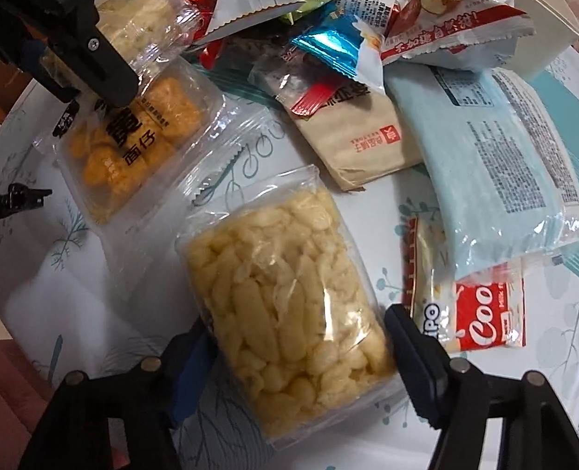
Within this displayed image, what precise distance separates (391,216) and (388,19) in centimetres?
12.7

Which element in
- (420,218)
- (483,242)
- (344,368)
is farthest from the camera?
(420,218)

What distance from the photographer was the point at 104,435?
0.056 metres

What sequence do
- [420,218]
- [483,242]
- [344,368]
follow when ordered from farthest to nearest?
1. [420,218]
2. [483,242]
3. [344,368]

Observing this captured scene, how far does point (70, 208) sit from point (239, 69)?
134 mm

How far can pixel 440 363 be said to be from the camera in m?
0.070

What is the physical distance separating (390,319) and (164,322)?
99mm

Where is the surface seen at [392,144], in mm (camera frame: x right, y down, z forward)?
(51, -45, 130)

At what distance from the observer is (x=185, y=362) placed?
0.076m

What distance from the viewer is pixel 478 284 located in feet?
0.388

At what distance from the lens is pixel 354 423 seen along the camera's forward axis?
10.6 cm

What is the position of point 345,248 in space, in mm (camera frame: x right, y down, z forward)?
(19, 5, 96)

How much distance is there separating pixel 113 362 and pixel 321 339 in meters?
0.110

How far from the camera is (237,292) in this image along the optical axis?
3.52 inches

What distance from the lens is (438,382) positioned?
64 millimetres

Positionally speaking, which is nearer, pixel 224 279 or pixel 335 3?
pixel 224 279

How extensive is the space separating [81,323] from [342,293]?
137mm

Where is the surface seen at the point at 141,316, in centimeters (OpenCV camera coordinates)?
(-7.2, 3.9, 12.0)

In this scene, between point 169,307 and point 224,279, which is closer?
point 224,279

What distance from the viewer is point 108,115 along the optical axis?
10.2 cm

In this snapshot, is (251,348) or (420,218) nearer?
(251,348)

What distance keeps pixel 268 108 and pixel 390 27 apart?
9.6cm

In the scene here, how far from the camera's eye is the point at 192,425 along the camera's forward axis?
0.106 m
